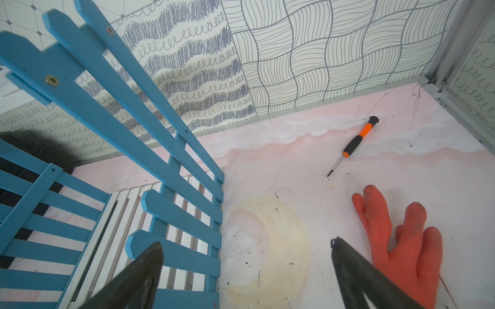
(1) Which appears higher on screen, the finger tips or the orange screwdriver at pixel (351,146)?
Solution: the orange screwdriver at pixel (351,146)
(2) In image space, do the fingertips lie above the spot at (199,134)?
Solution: no
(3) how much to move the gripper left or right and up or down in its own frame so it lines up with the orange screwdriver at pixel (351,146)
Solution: 7.2 inches to the right and 1.6 inches down
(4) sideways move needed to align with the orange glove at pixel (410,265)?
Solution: 6.8 inches to the right
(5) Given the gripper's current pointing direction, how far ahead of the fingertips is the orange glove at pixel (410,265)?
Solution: ~2.1 inches
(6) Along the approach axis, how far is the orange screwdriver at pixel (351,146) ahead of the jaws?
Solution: ~8.4 inches
